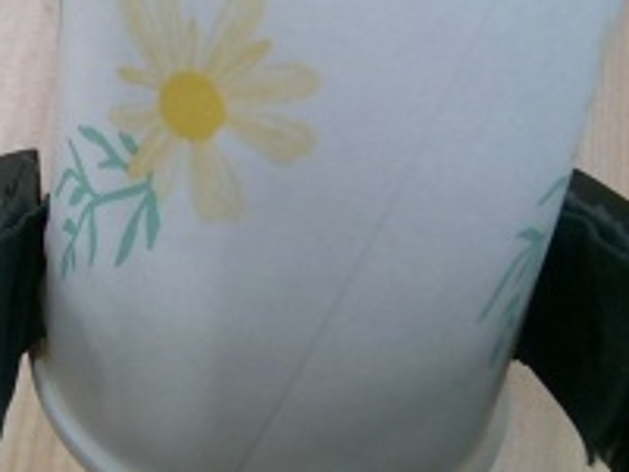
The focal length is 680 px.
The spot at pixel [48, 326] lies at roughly nine centimetres from the camera.
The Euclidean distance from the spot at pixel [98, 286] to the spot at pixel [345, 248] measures three centimetres.
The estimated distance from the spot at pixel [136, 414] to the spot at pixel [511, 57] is five centimetres.
